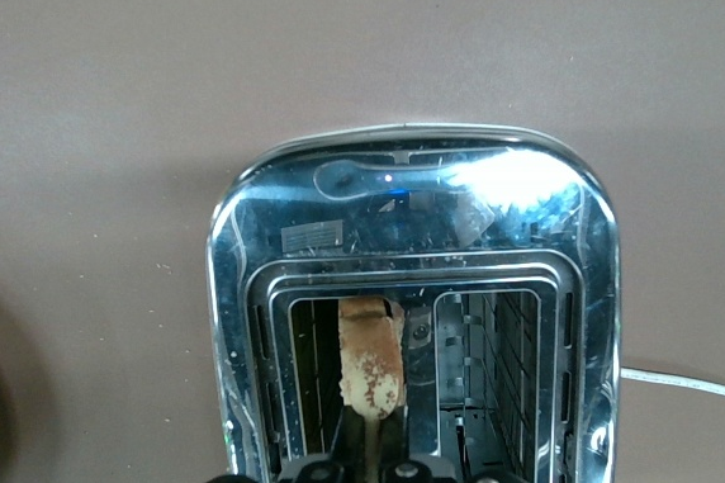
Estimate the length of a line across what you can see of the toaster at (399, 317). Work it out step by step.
Physical size ≈ 14.7 cm
Endpoints: (211, 308), (619, 329)
Apparent size = √((619 - 211)² + (329 - 308)²) = 409 px
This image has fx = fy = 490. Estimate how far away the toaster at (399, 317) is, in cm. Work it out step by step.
Distance from the camera = focal length × physical size / apparent size = 490 × 14.7 / 409 = 17.6 cm
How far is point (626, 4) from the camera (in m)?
0.314
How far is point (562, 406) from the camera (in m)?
0.184
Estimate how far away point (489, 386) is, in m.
0.346
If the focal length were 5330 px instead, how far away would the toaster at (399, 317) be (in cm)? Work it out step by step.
Distance from the camera = focal length × physical size / apparent size = 5330 × 14.7 / 409 = 191.6 cm
